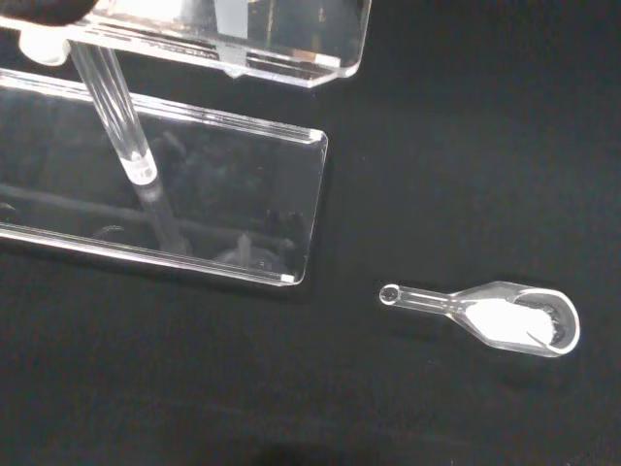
pixel (16, 266) camera depth (cm) ... 31.7
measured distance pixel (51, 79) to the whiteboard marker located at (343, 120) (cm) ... can't see any whiteboard marker
depth of pixel (190, 165) (cm) ... 34.4
scoop position in the image ... (505, 316)
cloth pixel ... not in the image
